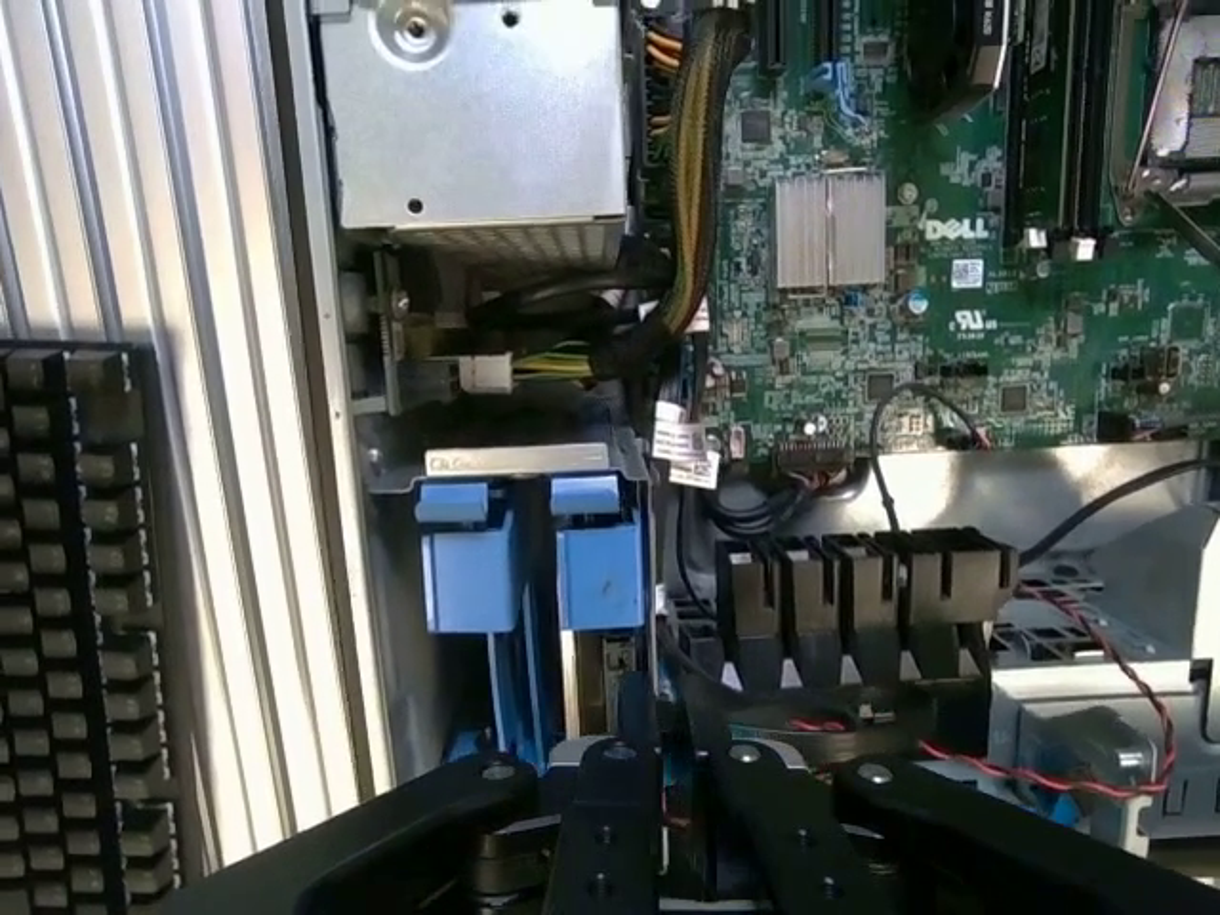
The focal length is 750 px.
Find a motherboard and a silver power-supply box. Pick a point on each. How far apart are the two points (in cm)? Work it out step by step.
Motherboard: at (891, 246), depth ≈ 30.9 cm
Silver power-supply box: at (481, 128), depth ≈ 16.0 cm
Offset across the image ≈ 14.5 cm
Depth offset = 30.9 - 16.0 = 14.9 cm
Straight-line distance = √(offset across the image² + depth offset²) = √(14.5² + 14.9²) = 20.8 cm
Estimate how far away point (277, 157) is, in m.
0.322
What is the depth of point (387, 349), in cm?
19.0
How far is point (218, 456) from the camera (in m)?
0.345
